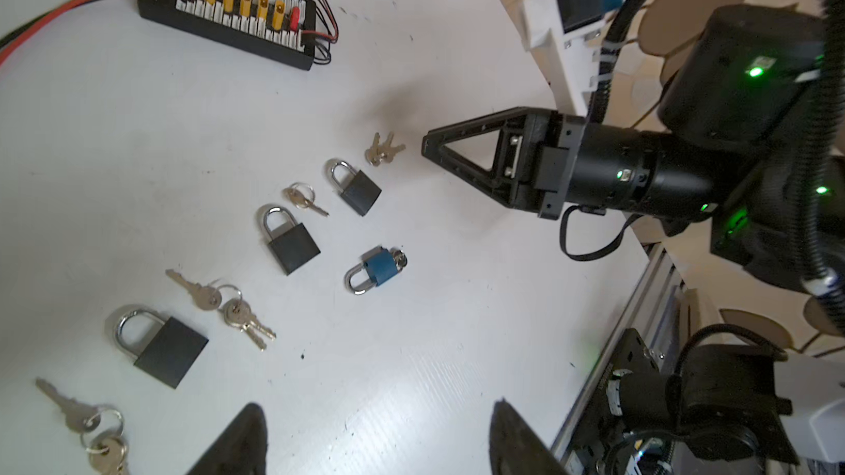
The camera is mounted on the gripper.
<question>The blue padlock located at 383,265 and the black padlock located at 173,349: which one is farther from the gripper's fingertips?</question>
<answer>The blue padlock.</answer>
<question>Which way, left or right, should the small key located at 108,463 be dragged across the image to reach the blue padlock located at 383,265?</question>
<answer>Right.</answer>
<question>In the photo, compared with the small key located at 108,463, is the blue padlock located at 383,265 down or up?</question>
<answer>Up.</answer>
<question>If the robot picked up the blue padlock located at 383,265 and set it down at the small key located at 108,463, would the object move farther from the camera or closer to the camera?</question>
<answer>Closer.</answer>
